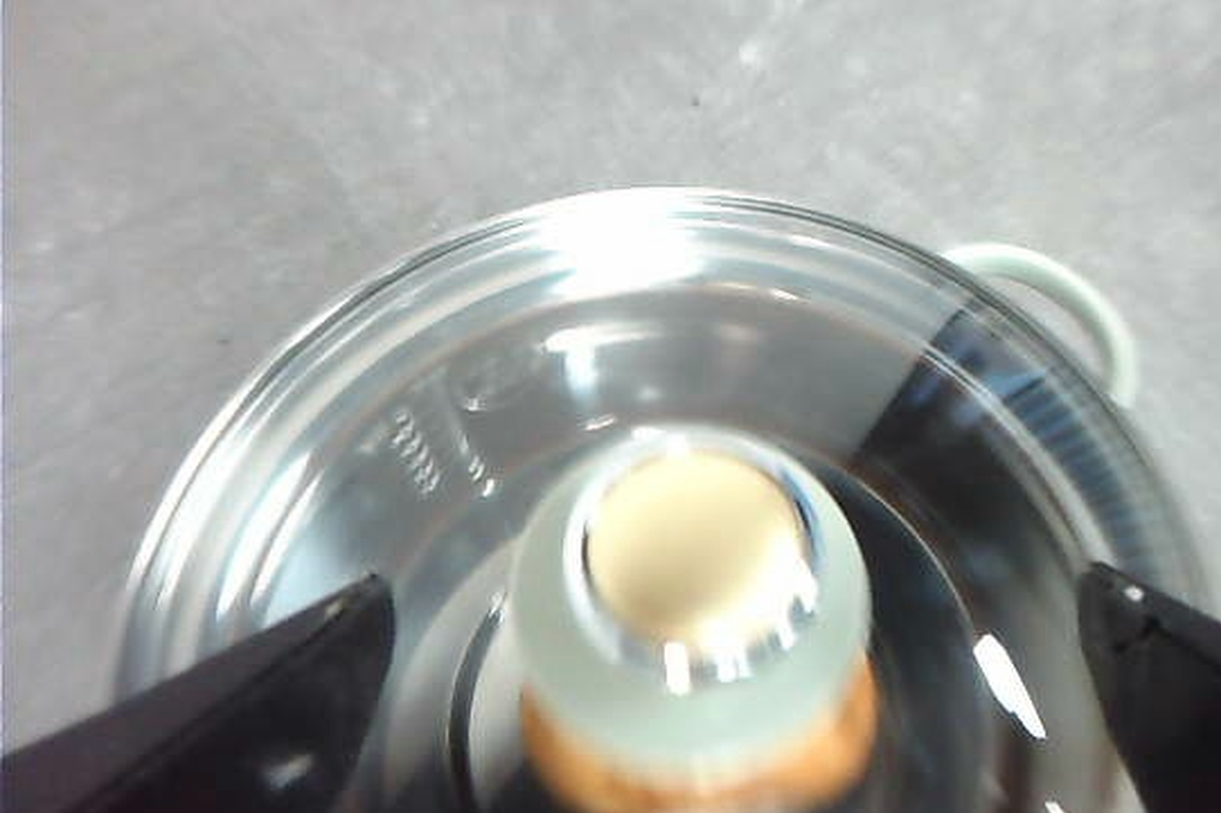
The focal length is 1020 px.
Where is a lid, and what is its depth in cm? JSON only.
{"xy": [402, 444], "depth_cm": 28.3}
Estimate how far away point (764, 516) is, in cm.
18.4
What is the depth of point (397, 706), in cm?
29.9
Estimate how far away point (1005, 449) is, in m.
0.281
